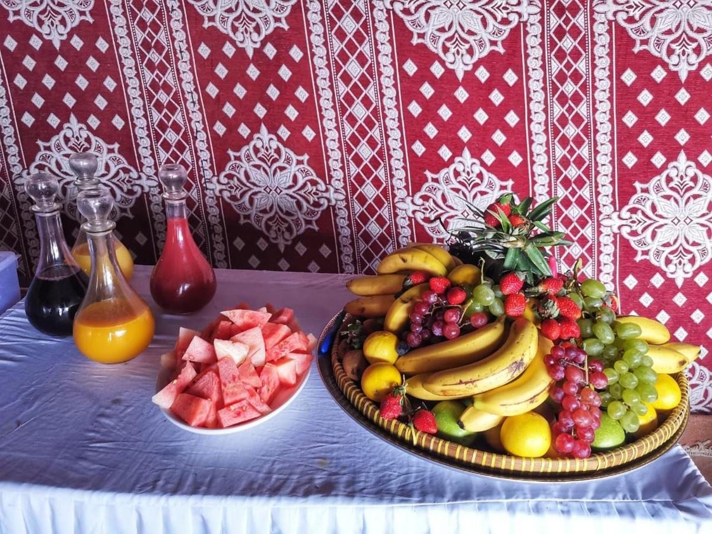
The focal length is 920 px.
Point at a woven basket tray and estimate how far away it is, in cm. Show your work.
Position in the image: (510, 460)
Endpoints: (348, 400), (667, 445)
Size in pixels = √((667 - 348)² + (445 - 400)²) = 322 px
Physical size ≈ 44.8 cm
Distance from the camera = focal length × physical size / size in pixels = 920 × 44.8 / 322 = 128.0 cm
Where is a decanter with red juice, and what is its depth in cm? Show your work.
Position in the image: (179, 254)
Endpoints: (171, 163), (185, 312)
Size in pixels = √((185 - 171)² + (312 - 163)²) = 150 px
Physical size ≈ 27.2 cm
Distance from the camera = focal length × physical size / size in pixels = 920 × 27.2 / 150 = 166.8 cm
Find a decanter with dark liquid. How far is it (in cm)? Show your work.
Position in the image: (52, 266)
Endpoints: (43, 173), (59, 335)
Size in pixels = √((59 - 43)² + (335 - 173)²) = 163 px
Physical size ≈ 28.1 cm
Distance from the camera = focal length × physical size / size in pixels = 920 × 28.1 / 163 = 158.6 cm
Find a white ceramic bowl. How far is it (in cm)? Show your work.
Position in the image: (245, 426)
Endpoints: (161, 410), (295, 397)
Size in pixels = √((295 - 161)² + (410 - 397)²) = 135 px
Physical size ≈ 20.6 cm
Distance from the camera = focal length × physical size / size in pixels = 920 × 20.6 / 135 = 140.4 cm
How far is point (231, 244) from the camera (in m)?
2.181
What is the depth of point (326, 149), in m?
2.026
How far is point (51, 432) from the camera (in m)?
1.391
